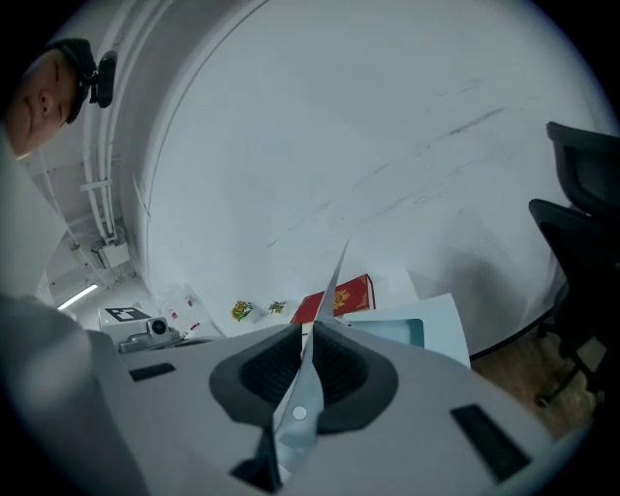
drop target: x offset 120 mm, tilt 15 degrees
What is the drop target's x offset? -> 120 mm
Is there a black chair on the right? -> Yes, there is.
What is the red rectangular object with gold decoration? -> It looks like a red book with a gold design on its cover.
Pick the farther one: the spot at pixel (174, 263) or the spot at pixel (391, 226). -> The spot at pixel (174, 263)
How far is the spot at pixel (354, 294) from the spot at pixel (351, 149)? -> 42.2 centimetres
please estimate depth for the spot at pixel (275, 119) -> 39.2 centimetres
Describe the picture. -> A fisheye view shows a gripper holding a pair of scissors near a white table with a few items on it, with a person at the upper left and dark chairs at the right.
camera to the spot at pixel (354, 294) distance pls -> 41.5 centimetres
